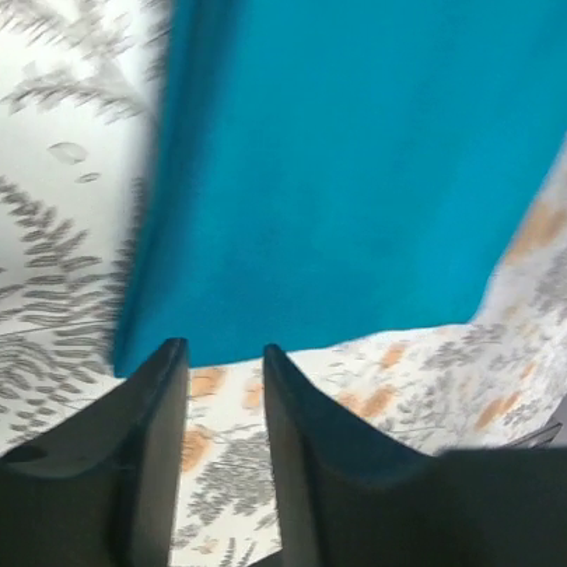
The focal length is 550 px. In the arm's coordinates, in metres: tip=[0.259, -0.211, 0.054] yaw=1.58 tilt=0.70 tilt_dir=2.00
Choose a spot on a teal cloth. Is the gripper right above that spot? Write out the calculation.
Teal cloth: pixel (371, 101)
Where the gripper would land: (161, 301)
Offset right in the picture ≈ 0.073 m
Offset up in the picture ≈ 0.050 m
Picture right, in the arm's axes = (cos(yaw), sin(yaw)) = (cos(1.58), sin(1.58)) = (-0.009, 1.000)
Picture up, in the arm's axes = (-sin(yaw), cos(yaw)) = (-1.000, -0.009)
Move = offset right × picture right + offset up × picture up = 0.073 × (-0.009, 1.000) + 0.050 × (-1.000, -0.009) = (-0.051, 0.073) m
New position = tip + move = (0.259, -0.211) + (-0.051, 0.073) = (0.208, -0.138) m
Distance to move = √((-0.051)² + 0.073²) = 0.089 m
Lined up (within 0.02 m)? 0.089 ≥ 0.02, so no
